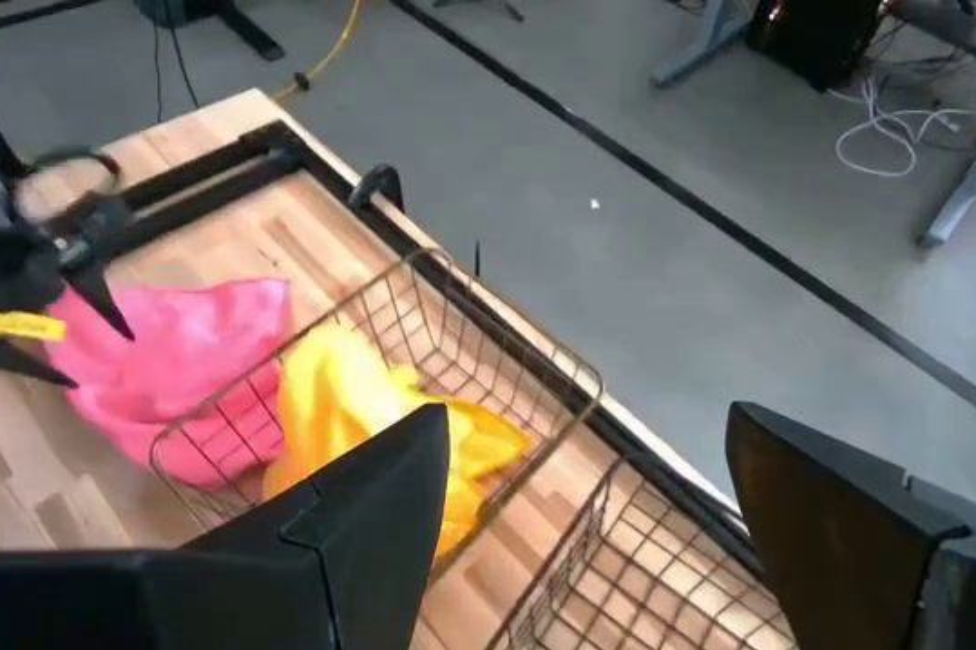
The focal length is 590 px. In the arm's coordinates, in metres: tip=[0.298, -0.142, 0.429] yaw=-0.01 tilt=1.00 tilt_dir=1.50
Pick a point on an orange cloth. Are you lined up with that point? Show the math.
Orange cloth: pixel (343, 397)
Going straight down, the gripper lands: below the picture
Offset right in the picture ≈ -0.138 m
Offset up in the picture ≈ 0.173 m
Picture right, in the arm's axes = (cos(yaw), sin(yaw)) = (cos(-0.01), sin(-0.01)) = (1.000, -0.010)
Picture up, in the arm's axes = (-sin(yaw), cos(yaw)) = (0.010, 1.000)
Move = offset right * picture right + offset up * picture up = -0.138 * (1.000, -0.010) + 0.173 * (0.010, 1.000) = (-0.136, 0.174) m
Goal = tip + move = (0.298, -0.142) + (-0.136, 0.174) = (0.162, 0.032) m
Length of the move = sqrt((-0.136)^2 + 0.174^2) = 0.221 m
Lined up (within 0.02 m)? 0.221 >= 0.02, so no
